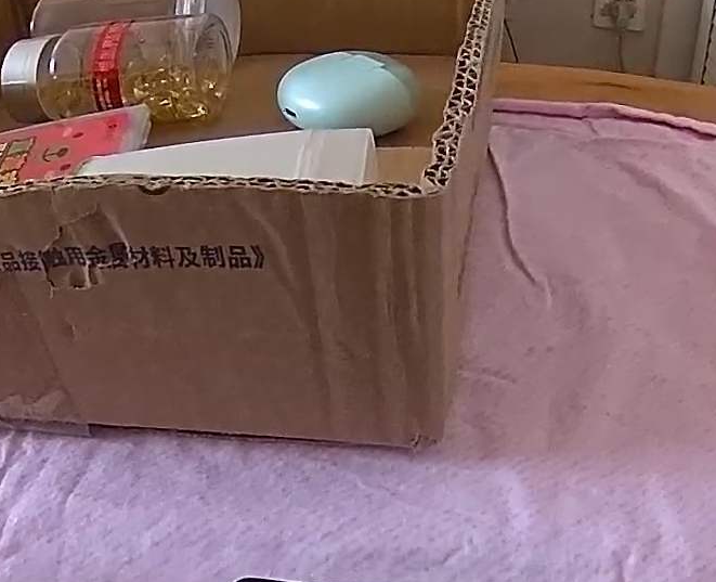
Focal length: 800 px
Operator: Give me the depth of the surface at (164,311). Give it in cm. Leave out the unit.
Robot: 17.9
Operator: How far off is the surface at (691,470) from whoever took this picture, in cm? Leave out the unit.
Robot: 18.9
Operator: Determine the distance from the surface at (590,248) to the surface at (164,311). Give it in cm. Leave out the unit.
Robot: 15.1
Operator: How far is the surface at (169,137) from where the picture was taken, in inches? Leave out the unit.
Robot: 12.6
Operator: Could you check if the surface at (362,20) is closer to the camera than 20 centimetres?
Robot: nope
